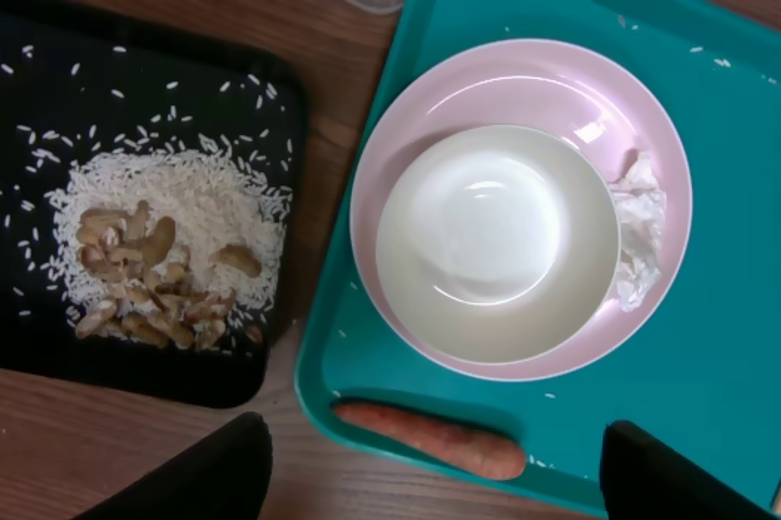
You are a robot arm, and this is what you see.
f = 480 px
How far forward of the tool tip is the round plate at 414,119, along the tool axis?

7.5 inches

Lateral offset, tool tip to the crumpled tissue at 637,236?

right 4.3 inches

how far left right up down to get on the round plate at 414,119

left 0.5 inches; up 1.2 inches

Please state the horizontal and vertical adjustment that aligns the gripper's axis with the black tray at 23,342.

left 9.7 inches; down 3.6 inches

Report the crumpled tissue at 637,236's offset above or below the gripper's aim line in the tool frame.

down 1.1 inches

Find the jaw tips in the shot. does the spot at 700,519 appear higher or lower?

lower

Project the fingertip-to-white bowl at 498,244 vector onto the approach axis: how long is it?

7.4 inches

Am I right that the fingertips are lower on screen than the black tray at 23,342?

yes

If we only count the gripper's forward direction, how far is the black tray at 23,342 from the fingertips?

6.5 inches

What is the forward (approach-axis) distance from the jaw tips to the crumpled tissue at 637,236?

6.9 inches

